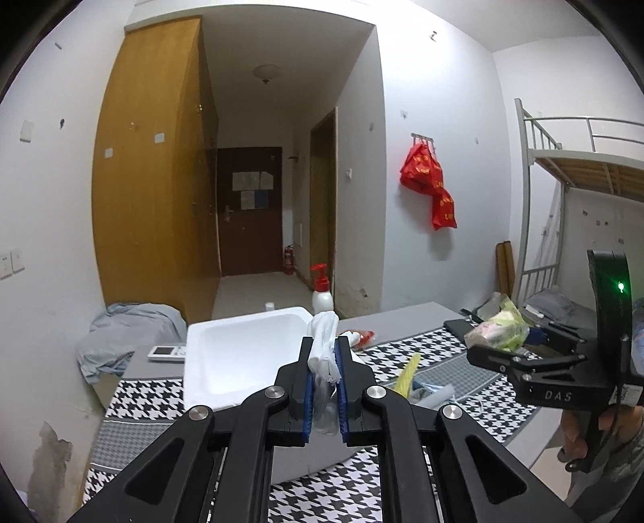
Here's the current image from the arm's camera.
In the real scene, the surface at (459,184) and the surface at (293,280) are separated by nine feet, point to point.
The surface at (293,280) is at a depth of twelve feet.
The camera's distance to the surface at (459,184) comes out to five feet.
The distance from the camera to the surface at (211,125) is eight feet.
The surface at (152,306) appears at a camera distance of four feet.
